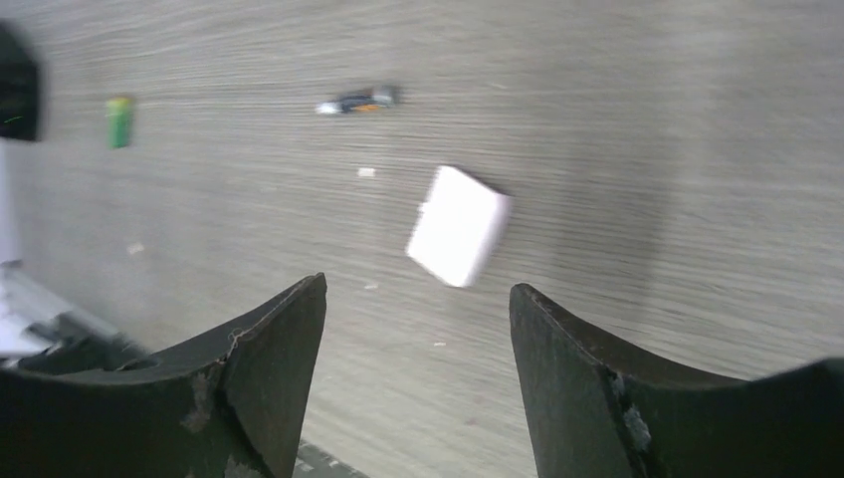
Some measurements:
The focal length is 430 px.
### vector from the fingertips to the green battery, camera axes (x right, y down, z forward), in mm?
(-237, -124, 189)

